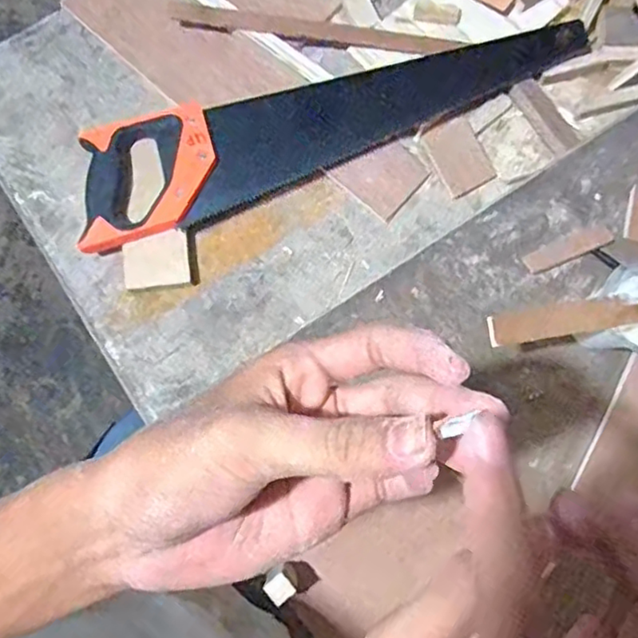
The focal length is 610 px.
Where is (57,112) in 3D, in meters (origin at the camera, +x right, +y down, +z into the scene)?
(-0.268, -0.211, 0.629)

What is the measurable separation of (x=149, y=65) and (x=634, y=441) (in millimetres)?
594

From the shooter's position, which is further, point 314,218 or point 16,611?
point 314,218

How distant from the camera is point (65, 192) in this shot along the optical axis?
0.62 metres

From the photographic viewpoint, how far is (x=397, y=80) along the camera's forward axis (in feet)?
2.03

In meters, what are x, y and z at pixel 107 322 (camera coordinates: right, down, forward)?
(-0.206, 0.003, 0.598)

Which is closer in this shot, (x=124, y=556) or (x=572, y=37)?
(x=124, y=556)

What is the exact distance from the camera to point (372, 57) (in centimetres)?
62.7

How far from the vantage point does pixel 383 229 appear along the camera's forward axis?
2.019ft

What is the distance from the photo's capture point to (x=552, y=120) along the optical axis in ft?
2.07

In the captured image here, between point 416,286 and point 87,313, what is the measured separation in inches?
12.55

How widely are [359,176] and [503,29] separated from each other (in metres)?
0.21

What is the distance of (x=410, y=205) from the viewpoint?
24.34 inches

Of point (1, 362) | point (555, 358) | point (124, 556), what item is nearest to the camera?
point (124, 556)

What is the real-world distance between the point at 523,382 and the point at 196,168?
0.36m

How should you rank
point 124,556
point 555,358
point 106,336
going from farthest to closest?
point 106,336 → point 555,358 → point 124,556

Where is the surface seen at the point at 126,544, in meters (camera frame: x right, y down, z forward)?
(-0.069, 0.080, 0.218)

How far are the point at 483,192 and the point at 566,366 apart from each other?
0.645 feet

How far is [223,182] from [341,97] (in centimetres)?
14.4

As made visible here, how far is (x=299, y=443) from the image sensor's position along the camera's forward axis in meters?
0.20

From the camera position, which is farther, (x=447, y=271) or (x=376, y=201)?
(x=376, y=201)

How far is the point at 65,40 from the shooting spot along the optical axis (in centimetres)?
63.9

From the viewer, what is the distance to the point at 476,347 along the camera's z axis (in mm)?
536
